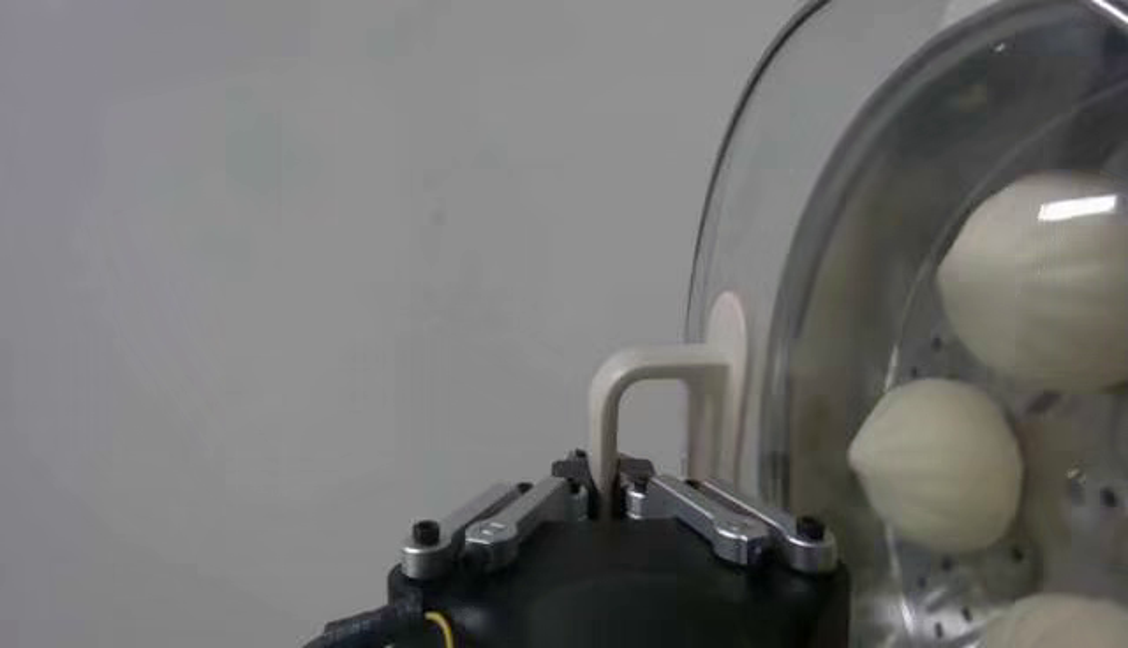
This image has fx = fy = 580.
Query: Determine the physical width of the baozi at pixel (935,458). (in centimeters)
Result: approx. 6.7 centimeters
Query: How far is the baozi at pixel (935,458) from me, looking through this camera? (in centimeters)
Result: approx. 24.3 centimeters
